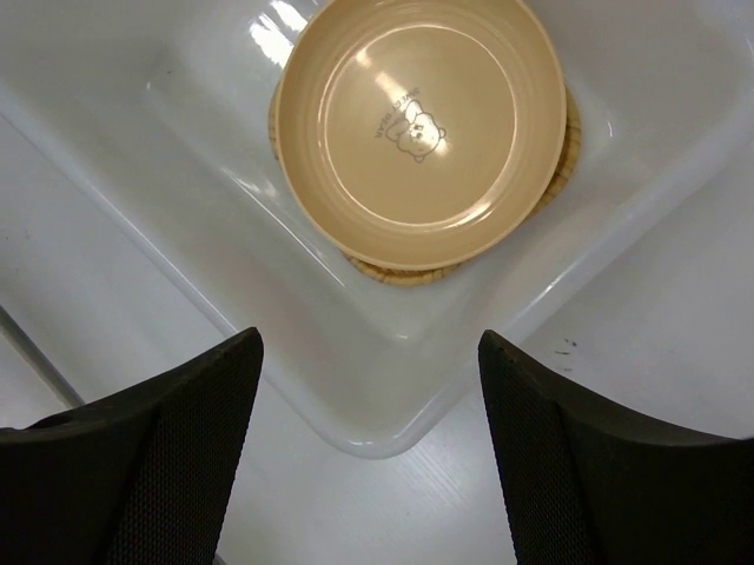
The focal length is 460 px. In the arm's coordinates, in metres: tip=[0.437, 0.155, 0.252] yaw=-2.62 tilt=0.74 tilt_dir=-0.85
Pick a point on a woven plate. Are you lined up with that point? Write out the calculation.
Woven plate: at (395, 273)
Where the gripper would land if lowered vertically: (428, 268)
Gap right in the picture ≈ -0.028 m
Gap up in the picture ≈ -0.007 m
Picture right, in the arm's axes = (cos(yaw), sin(yaw)) = (cos(-2.62), sin(-2.62)) = (-0.867, -0.498)
Picture up, in the arm's axes = (-sin(yaw), cos(yaw)) = (0.498, -0.867)
Move = gap right · picture right + gap up · picture up = -0.028 · (-0.867, -0.498) + (-0.007) · (0.498, -0.867) = (0.021, 0.020) m
New position = tip + move = (0.437, 0.155) + (0.021, 0.020) = (0.458, 0.175) m
Length of the move = √(0.021² + 0.020²) = 0.029 m
Lined up (within 0.02 m)? 0.029 ≥ 0.02, so no
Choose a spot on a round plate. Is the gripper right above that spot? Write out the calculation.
Round plate: at (418, 124)
Where the gripper would land if lowered vertically: (428, 268)
Gap right in the picture ≈ -0.010 m
Gap up in the picture ≈ 0.103 m
Picture right, in the arm's axes = (cos(yaw), sin(yaw)) = (cos(-2.62), sin(-2.62)) = (-0.867, -0.498)
Picture up, in the arm's axes = (-sin(yaw), cos(yaw)) = (0.498, -0.867)
Move = gap right · picture right + gap up · picture up = -0.010 · (-0.867, -0.498) + 0.103 · (0.498, -0.867) = (0.060, -0.084) m
New position = tip + move = (0.437, 0.155) + (0.060, -0.084) = (0.497, 0.071) m
Length of the move = √(0.060² + (-0.084)²) = 0.103 m
Lined up (within 0.02 m)? 0.103 ≥ 0.02, so no
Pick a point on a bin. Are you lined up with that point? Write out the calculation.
Bin: at (354, 441)
Where the gripper would land if lowered vertically: (428, 268)
Gap right in the picture ≈ -0.036 m
Gap up in the picture ≈ -0.096 m
Picture right, in the arm's axes = (cos(yaw), sin(yaw)) = (cos(-2.62), sin(-2.62)) = (-0.867, -0.498)
Picture up, in the arm's axes = (-sin(yaw), cos(yaw)) = (0.498, -0.867)
Move = gap right · picture right + gap up · picture up = -0.036 · (-0.867, -0.498) + (-0.096) · (0.498, -0.867) = (-0.017, 0.101) m
New position = tip + move = (0.437, 0.155) + (-0.017, 0.101) = (0.420, 0.256) m
Length of the move = √((-0.017)² + 0.101²) = 0.102 m
Lined up (within 0.02 m)? 0.102 ≥ 0.02, so no
